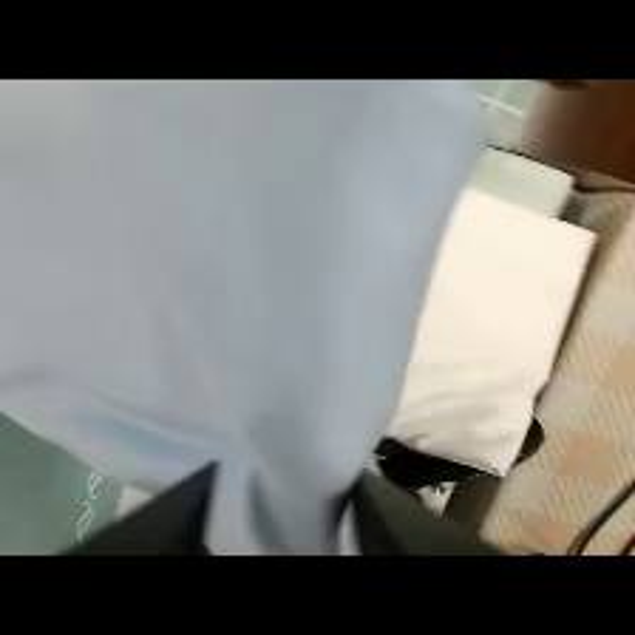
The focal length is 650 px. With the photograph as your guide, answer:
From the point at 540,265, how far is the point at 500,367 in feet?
0.250

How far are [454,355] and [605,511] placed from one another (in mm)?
181

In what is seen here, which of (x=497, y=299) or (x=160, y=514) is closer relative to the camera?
(x=160, y=514)

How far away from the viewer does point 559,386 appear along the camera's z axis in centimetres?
47.8

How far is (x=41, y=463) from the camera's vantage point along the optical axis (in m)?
0.452

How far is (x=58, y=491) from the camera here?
0.459m

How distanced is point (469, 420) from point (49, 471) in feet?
0.990

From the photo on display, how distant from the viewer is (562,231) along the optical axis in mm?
449

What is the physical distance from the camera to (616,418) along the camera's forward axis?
48.6 centimetres

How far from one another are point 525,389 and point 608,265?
0.103 m

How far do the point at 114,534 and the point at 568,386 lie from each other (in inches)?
16.56

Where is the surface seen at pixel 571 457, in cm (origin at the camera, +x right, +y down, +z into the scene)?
(22.4, 8.0, 49.3)

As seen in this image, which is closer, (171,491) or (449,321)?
(171,491)

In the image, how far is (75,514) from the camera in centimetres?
46.5

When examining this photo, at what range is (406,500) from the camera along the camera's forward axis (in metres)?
0.164

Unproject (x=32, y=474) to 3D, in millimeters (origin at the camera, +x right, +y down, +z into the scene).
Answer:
(-169, 85, 454)

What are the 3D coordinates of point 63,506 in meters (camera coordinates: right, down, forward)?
(-0.150, 0.109, 0.462)

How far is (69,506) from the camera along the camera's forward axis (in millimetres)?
462

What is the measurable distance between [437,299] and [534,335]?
77 mm

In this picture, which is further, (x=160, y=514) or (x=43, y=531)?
(x=43, y=531)

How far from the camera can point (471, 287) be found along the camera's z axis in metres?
0.453
